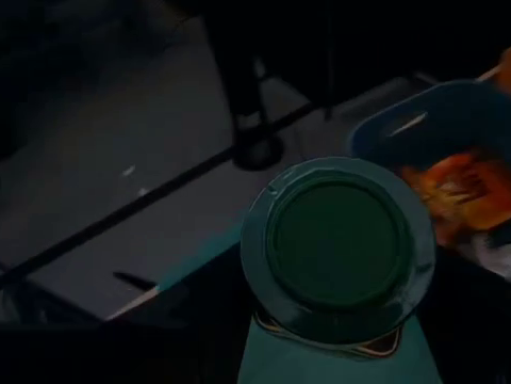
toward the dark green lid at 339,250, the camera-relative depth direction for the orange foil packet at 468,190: closer
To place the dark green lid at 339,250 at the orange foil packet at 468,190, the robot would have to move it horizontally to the right in the image.
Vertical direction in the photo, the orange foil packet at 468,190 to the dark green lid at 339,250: down.
